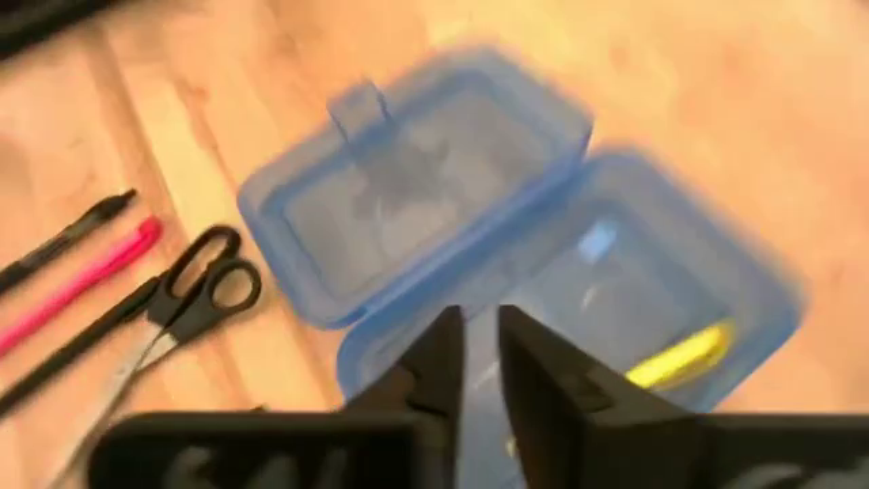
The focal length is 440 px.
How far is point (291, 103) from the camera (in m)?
0.35
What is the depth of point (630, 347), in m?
0.25
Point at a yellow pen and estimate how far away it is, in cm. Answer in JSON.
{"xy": [679, 359], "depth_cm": 23.3}
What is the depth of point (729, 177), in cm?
29.0
